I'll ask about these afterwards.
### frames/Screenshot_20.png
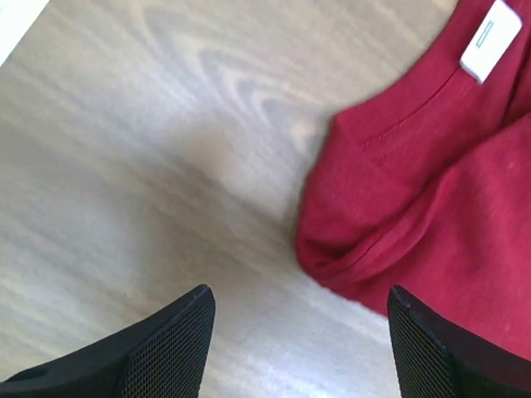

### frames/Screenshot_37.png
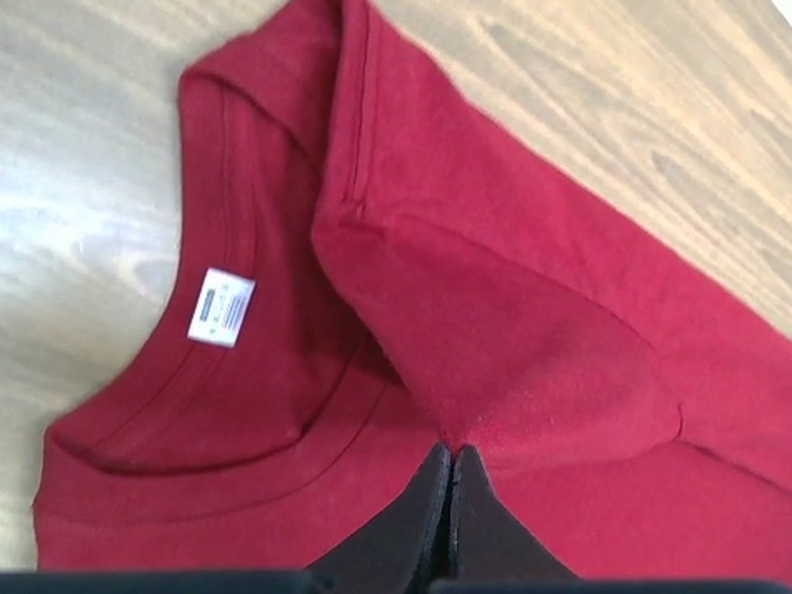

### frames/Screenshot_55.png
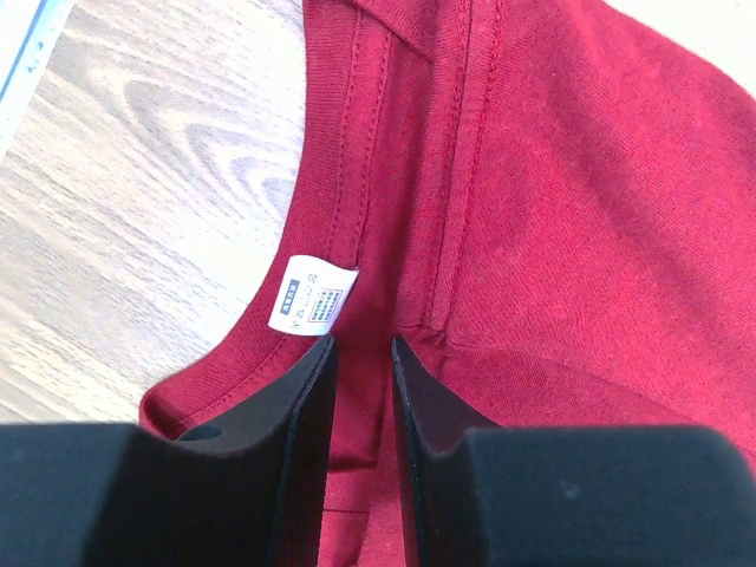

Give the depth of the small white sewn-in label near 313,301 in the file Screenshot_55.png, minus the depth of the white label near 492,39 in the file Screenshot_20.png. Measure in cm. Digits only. -3.3
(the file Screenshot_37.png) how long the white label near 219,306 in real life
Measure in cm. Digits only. 2.8
